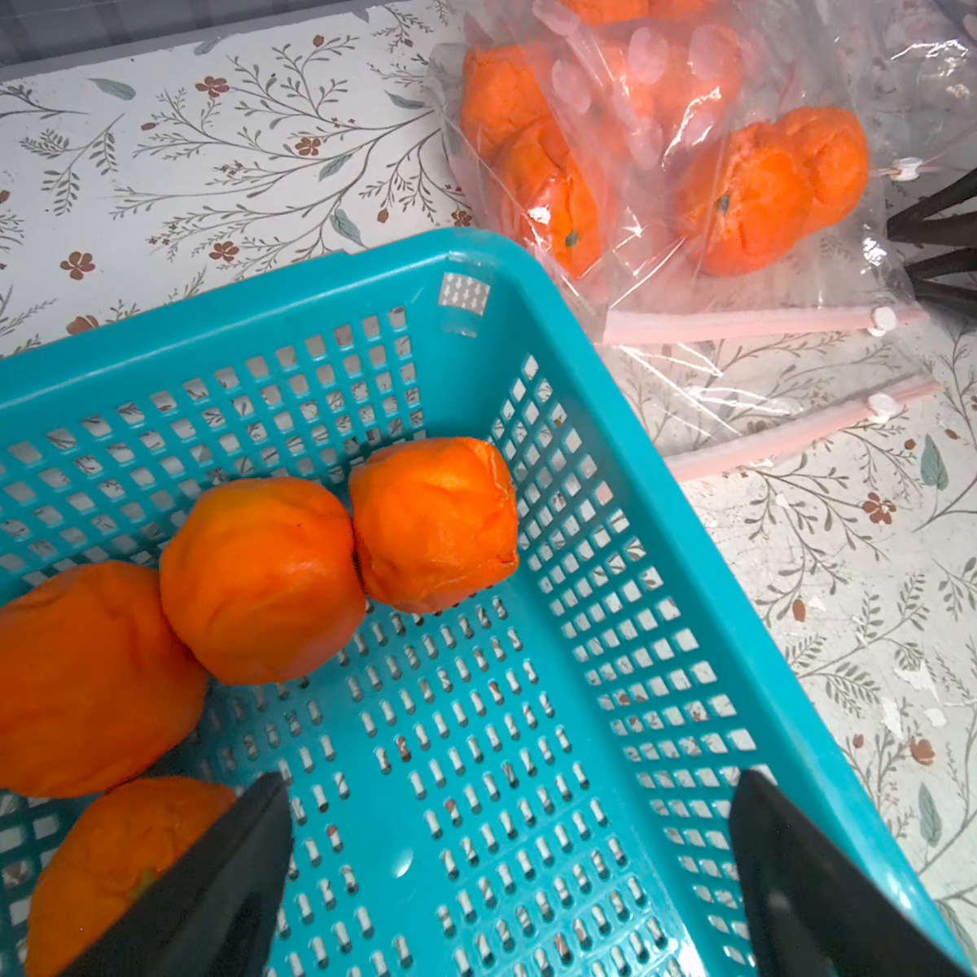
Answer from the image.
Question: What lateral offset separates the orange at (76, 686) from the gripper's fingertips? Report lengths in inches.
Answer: left by 5

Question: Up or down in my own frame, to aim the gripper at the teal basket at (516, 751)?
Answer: down

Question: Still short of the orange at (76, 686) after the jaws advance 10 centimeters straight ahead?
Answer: No

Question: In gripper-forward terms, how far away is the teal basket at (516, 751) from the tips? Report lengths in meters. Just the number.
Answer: 0.10

